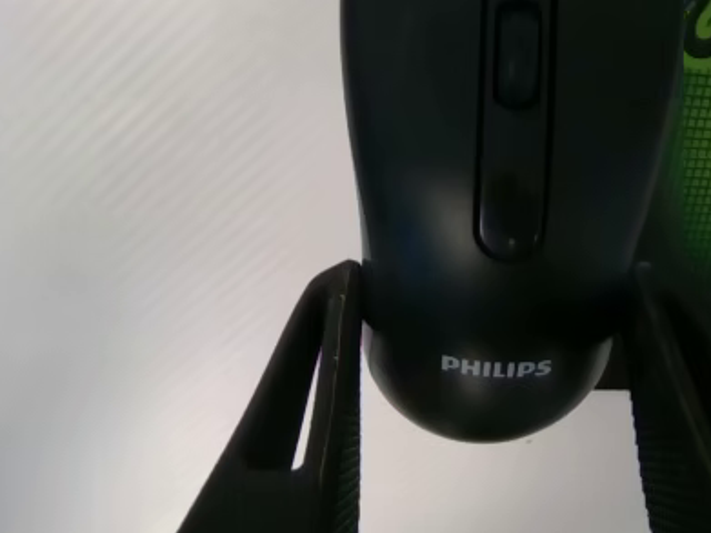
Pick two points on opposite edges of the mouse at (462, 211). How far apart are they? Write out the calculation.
True size ≈ 5.1 cm
Opposite edges: (360, 211), (646, 211)
Apparent size = 646 - 360 = 286 px
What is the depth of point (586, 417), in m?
0.273
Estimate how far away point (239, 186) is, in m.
0.209
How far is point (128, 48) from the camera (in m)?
0.187
